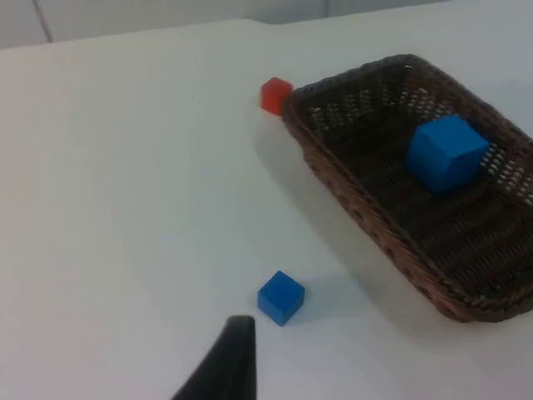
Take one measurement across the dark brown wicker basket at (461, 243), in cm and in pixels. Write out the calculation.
Physical span ≈ 17.8 cm
Opposite edges: (371, 237), (504, 118)
Span in the image = √((504 - 371)² + (237 - 118)²) = 178 px
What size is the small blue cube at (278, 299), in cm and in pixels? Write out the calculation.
Physical span ≈ 3.6 cm
Opposite edges: (266, 313), (295, 281)
Span in the image = √((295 - 266)² + (313 - 281)²) = 43 px
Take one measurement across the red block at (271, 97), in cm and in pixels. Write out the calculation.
Physical span ≈ 3.7 cm
Opposite edges: (266, 109), (281, 80)
Span in the image = √((281 - 266)² + (109 - 80)²) = 33 px
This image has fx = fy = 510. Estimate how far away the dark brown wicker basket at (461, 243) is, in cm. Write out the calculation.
Distance from the camera = focal length × physical span / span in the image = 510 × 17.8 / 178 = 51.0 cm
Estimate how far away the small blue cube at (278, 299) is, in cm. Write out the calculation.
Distance from the camera = focal length × physical span / span in the image = 510 × 3.6 / 43 = 42.7 cm
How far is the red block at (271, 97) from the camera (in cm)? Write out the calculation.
Distance from the camera = focal length × physical span / span in the image = 510 × 3.7 / 33 = 57.2 cm
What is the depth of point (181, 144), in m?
0.567
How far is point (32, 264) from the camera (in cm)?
46.2
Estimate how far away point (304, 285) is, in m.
0.455
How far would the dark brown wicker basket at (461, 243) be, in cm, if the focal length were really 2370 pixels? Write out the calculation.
Distance from the camera = focal length × physical span / span in the image = 2370 × 17.8 / 178 = 237.0 cm
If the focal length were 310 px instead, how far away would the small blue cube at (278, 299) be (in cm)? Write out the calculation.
Distance from the camera = focal length × physical span / span in the image = 310 × 3.6 / 43 = 26.0 cm
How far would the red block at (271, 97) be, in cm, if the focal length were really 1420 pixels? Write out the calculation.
Distance from the camera = focal length × physical span / span in the image = 1420 × 3.7 / 33 = 159.2 cm
